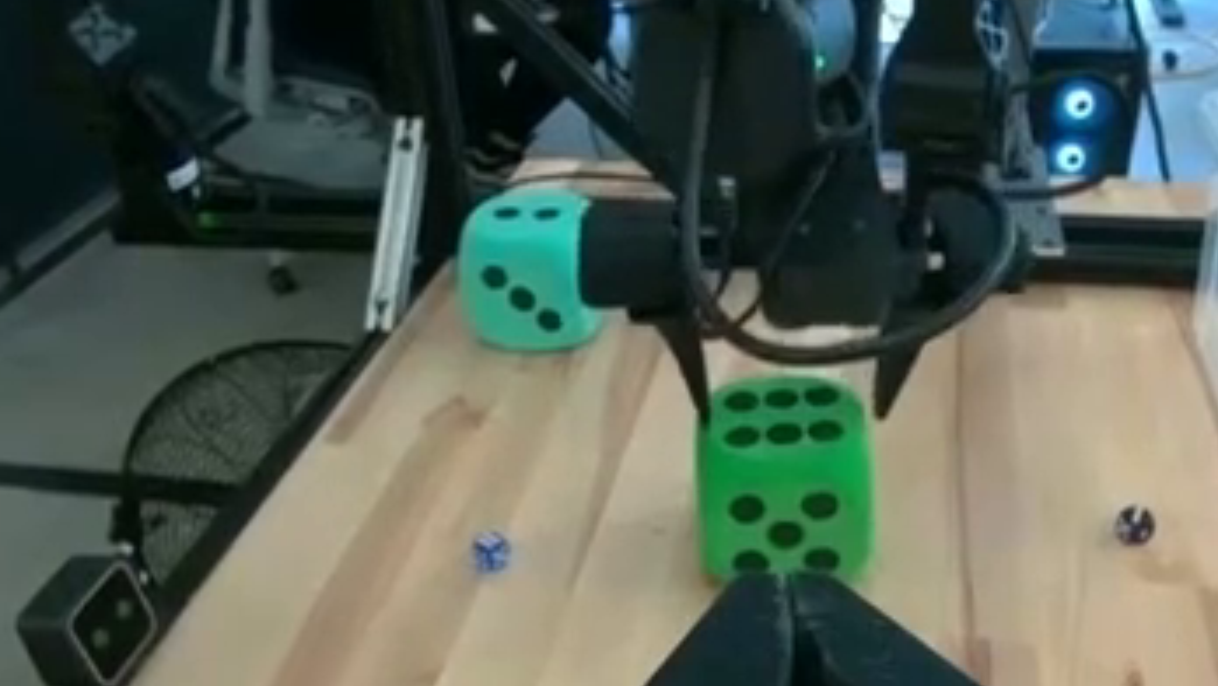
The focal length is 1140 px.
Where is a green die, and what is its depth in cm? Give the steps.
Location: (782, 467)
Endpoints: (696, 479), (868, 474)
Apparent span = sqrt((868 - 696)^2 + (479 - 474)^2) = 172 px
Real span ≈ 7.7 cm
Depth = focal length * real span / apparent span = 1140 * 7.7 / 172 = 51.0 cm
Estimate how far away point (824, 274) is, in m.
0.41
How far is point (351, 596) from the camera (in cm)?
55.5
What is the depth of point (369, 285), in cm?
84.5
